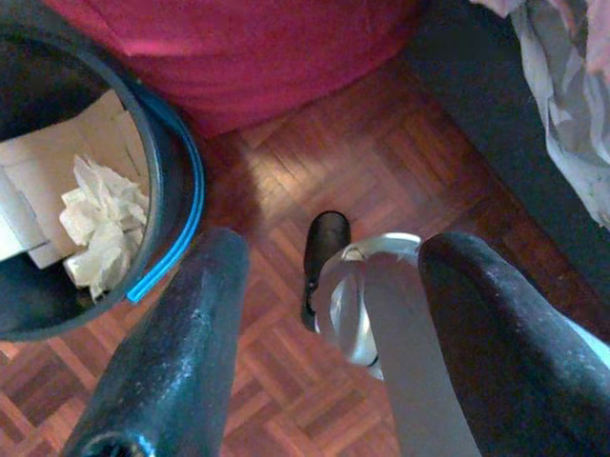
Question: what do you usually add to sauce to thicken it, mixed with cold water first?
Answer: cornstarch

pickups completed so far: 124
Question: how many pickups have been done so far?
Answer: 124 pickups

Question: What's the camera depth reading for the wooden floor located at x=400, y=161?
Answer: 0.620 m

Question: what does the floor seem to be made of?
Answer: wood, in a parquet pattern

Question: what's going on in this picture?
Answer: two dark gripper fingers are over a parquet floor near a black and silvery object, with a dark bin holding crumpled tissue and cardboard on the left and some red fabric at the top.

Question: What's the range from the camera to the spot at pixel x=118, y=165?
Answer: 0.481 m

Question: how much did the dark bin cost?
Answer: i can't tell what the bin cost from a photo.

